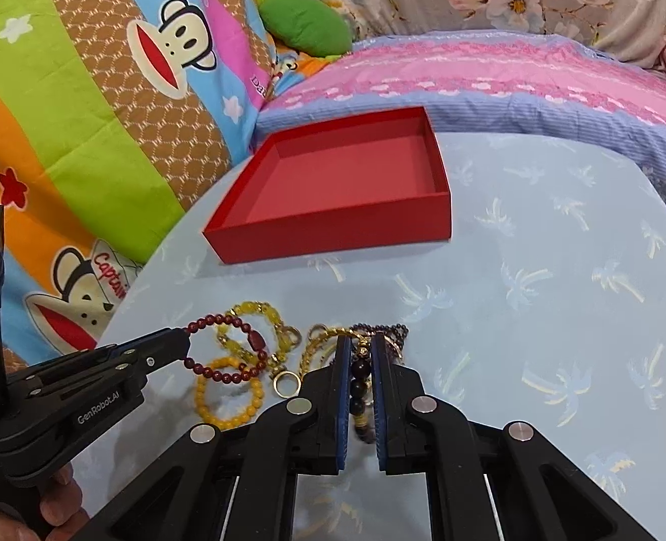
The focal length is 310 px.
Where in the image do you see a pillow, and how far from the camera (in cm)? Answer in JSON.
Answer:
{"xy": [511, 81], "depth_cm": 44.7}

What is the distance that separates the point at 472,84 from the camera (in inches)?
18.08

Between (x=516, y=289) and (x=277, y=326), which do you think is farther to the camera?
(x=277, y=326)

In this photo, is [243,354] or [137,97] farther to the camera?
[137,97]

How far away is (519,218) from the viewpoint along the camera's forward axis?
25.7cm

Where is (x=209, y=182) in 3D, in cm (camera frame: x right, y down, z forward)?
(-21.4, -14.9, 49.2)

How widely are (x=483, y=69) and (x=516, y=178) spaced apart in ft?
1.42

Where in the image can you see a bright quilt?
(83,96)

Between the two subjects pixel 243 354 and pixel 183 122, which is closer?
pixel 243 354

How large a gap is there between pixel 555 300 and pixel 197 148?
1.728 feet

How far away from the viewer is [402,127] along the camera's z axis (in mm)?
414

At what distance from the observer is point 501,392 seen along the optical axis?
16.7cm

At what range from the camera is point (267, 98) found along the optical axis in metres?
0.63

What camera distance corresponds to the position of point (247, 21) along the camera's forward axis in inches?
23.18

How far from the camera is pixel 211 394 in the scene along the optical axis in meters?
0.23

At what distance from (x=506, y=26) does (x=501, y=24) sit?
0.02 m

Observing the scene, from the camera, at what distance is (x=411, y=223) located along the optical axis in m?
0.26

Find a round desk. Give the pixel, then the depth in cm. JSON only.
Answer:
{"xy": [587, 313], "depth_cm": 17.5}

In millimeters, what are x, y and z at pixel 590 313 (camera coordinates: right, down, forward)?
(191, 33, 174)

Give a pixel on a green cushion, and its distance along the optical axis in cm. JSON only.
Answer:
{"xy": [307, 25], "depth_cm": 75.6}

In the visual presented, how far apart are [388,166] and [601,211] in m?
0.26
